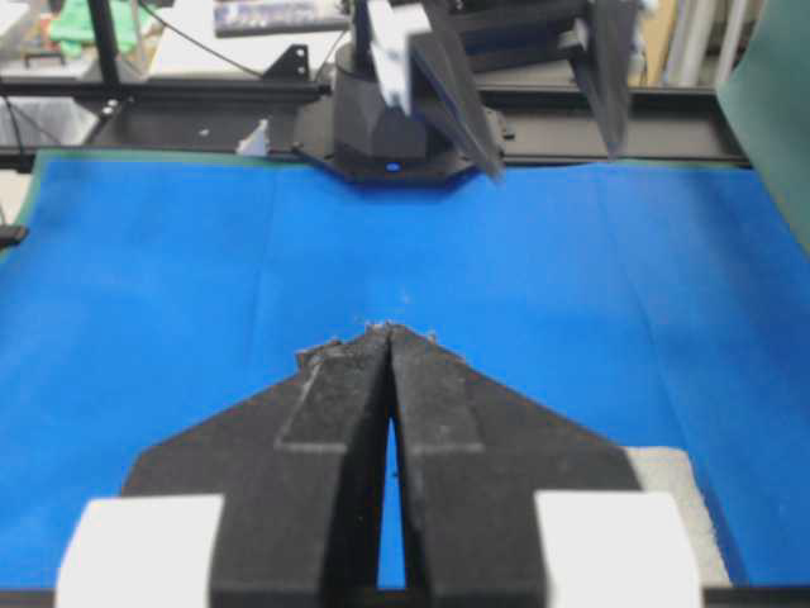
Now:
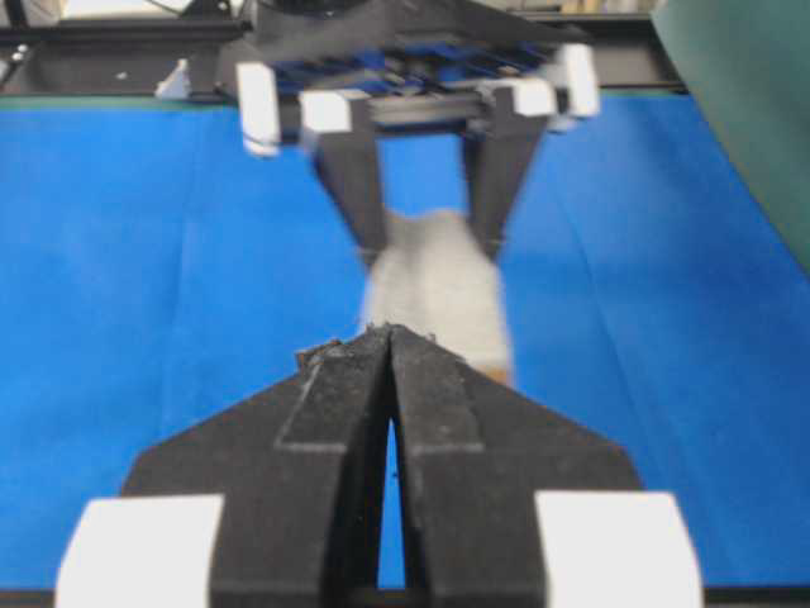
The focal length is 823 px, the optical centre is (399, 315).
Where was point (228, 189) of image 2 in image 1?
[300, 241]
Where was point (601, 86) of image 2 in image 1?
[662, 157]
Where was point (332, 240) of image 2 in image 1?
[398, 294]
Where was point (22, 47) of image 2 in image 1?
[112, 102]
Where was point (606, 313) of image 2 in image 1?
[666, 377]
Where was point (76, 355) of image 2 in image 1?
[152, 391]
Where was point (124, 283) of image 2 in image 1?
[200, 325]
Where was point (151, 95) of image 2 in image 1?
[232, 152]
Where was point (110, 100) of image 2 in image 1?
[192, 155]
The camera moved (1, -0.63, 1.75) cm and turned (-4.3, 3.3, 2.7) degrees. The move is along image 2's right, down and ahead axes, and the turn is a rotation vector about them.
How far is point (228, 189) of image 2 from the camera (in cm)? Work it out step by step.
Same point in image 1: (300, 241)
Lens distortion: small
With the camera's turn undone = (300, 241) rotated by (4.3, -3.3, -2.7) degrees = (245, 183)
Parallax in x = 245 - 228 = 17 px
Pixels from centre = 245 - 399 = -154 px
Depth = (focal length * move right - pixels from centre * move ahead) / parallax = (823 * 1 - (-154) * 1.75) / 17 = (823 - (-269.5)) / 17 = 1092.5 / 17 = 64.3 cm
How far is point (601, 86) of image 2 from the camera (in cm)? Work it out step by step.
Same point in image 1: (662, 157)
Lens distortion: small
With the camera's turn undone = (662, 157) rotated by (4.3, -3.3, -2.7) degrees = (606, 84)
Parallax in x = 606 - 601 = 5 px, too small to triangulate
Depth by eye ≈ 78.6 cm
